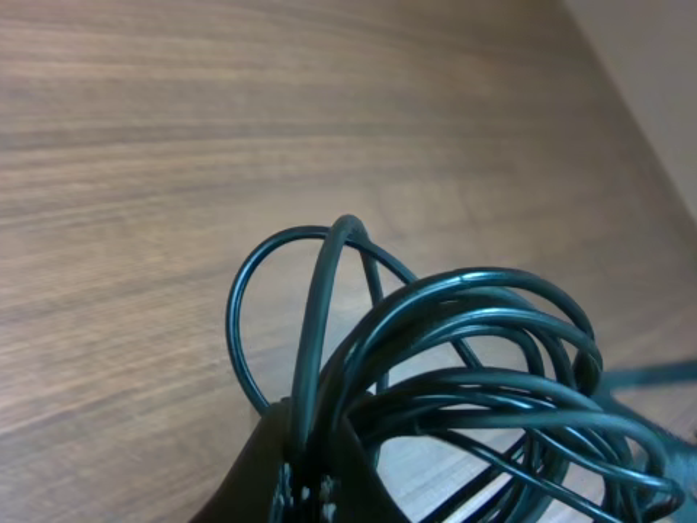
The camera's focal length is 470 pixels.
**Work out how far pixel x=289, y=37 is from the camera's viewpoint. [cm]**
42.2 cm

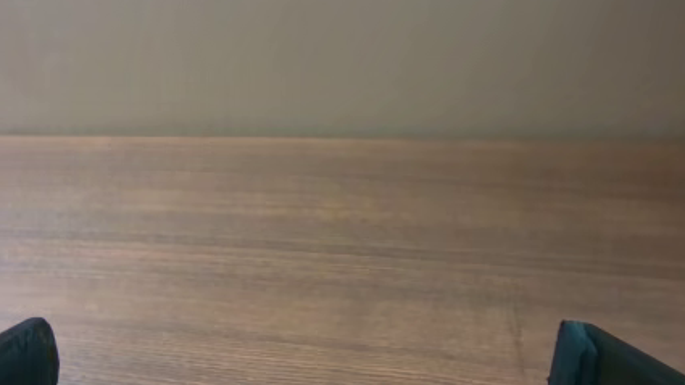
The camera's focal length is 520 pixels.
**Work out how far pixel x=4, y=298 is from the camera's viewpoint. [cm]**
39.2 cm

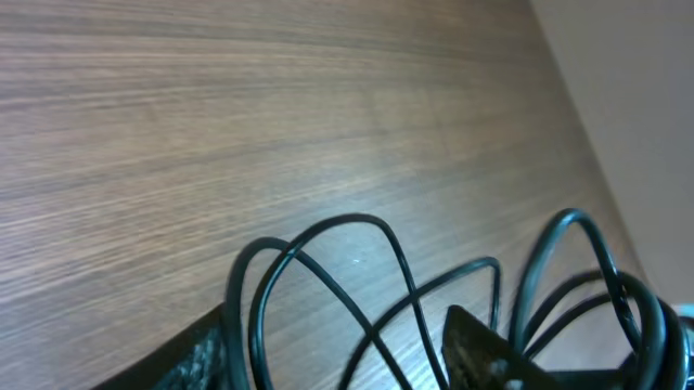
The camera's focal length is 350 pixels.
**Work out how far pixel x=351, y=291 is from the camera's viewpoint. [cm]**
29.7 cm

